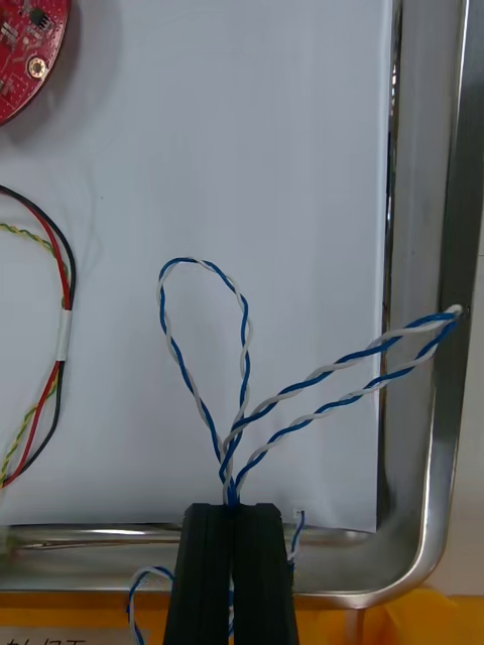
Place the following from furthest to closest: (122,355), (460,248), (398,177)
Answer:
(122,355), (398,177), (460,248)

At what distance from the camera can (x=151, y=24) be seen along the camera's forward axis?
0.141 m

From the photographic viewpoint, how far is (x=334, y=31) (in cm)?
13.9

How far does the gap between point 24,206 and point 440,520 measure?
212mm

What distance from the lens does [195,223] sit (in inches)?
6.29

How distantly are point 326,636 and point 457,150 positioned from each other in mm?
219

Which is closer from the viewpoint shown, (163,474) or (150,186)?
(150,186)

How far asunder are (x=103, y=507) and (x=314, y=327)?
14.2 centimetres

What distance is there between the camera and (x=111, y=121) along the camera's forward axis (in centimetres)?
15.0

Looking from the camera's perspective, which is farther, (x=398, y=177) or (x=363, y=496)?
(x=363, y=496)

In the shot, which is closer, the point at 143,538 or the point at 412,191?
the point at 412,191

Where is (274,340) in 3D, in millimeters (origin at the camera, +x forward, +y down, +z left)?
(173, 8, -18)

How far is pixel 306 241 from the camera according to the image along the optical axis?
0.160 meters

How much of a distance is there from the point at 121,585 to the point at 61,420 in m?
0.082

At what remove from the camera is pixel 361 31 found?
0.138 meters

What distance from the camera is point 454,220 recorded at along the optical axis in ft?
0.417

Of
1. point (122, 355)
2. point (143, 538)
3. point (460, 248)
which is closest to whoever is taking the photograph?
point (460, 248)

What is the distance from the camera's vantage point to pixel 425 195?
0.451 feet

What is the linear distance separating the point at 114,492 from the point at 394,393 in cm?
14.4

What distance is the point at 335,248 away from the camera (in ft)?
0.526

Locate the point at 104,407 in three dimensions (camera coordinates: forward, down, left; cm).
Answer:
(18.6, 4.0, 6.1)

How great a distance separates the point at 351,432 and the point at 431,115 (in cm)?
13.1

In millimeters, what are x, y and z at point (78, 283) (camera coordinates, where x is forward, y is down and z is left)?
(170, -16, 66)
